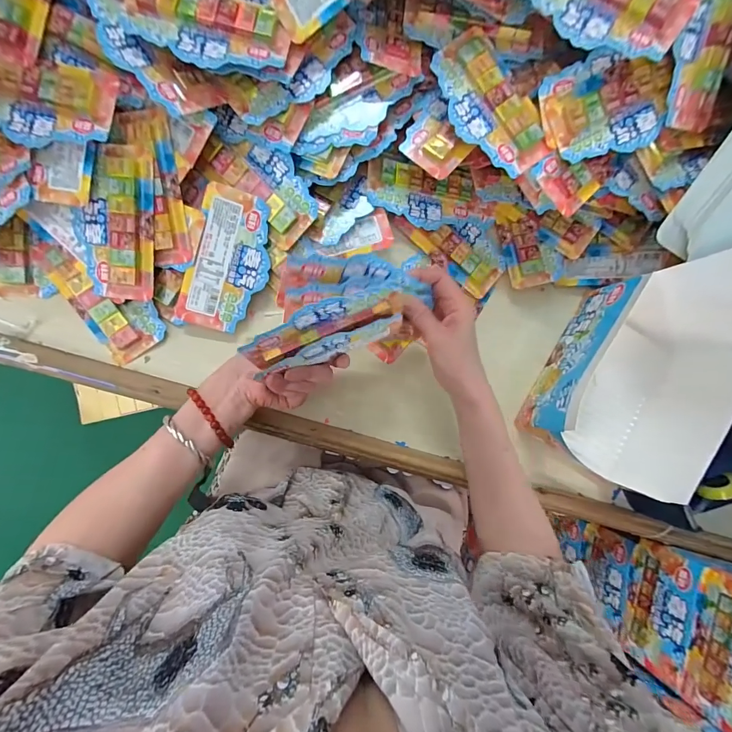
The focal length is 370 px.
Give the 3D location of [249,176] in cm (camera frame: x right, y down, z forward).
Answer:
(-12.3, -20.0, 39.6)

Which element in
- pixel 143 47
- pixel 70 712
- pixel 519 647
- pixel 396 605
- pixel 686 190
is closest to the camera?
pixel 70 712

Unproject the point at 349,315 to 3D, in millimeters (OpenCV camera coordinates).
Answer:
(-14, -44, 326)

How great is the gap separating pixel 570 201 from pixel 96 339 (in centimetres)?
51.8

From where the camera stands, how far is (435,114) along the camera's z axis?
1.318ft

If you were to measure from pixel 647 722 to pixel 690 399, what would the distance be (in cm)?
36.5

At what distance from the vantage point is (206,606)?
208 millimetres

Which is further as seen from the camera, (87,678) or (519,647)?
(519,647)

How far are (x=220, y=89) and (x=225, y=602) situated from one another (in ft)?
1.409

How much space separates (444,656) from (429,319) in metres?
0.258

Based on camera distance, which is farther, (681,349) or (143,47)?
(681,349)

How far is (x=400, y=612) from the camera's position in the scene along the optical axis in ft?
0.745

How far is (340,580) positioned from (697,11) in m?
0.553

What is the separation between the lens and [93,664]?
183mm

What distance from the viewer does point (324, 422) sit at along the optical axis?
17.38 inches

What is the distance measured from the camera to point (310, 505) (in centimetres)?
39.9

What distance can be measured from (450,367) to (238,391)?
0.677 feet

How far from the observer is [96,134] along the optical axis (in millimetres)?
345

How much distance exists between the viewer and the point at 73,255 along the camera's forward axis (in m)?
0.381

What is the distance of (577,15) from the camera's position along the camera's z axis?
33.3 centimetres

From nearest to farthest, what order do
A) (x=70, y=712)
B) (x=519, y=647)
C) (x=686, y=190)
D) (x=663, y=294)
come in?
(x=70, y=712) < (x=519, y=647) < (x=686, y=190) < (x=663, y=294)

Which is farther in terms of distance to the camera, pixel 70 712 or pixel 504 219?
pixel 504 219

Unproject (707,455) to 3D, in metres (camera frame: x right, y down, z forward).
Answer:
(0.375, 0.098, 0.412)
